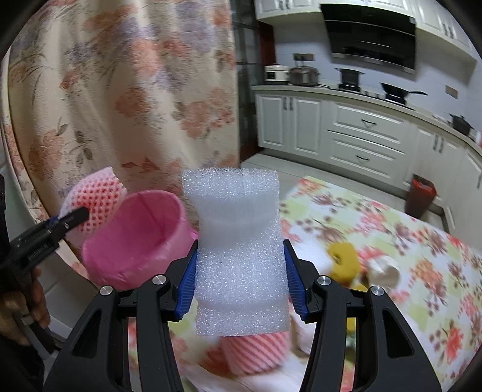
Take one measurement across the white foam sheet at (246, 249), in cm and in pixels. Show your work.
Real span ≈ 5.2 cm
Opposite edges: (198, 254), (283, 247)
Apparent span = sqrt((283 - 198)^2 + (254 - 247)^2) = 85 px
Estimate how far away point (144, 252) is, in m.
0.45
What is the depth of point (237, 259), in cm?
10.5
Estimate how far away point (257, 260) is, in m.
0.11
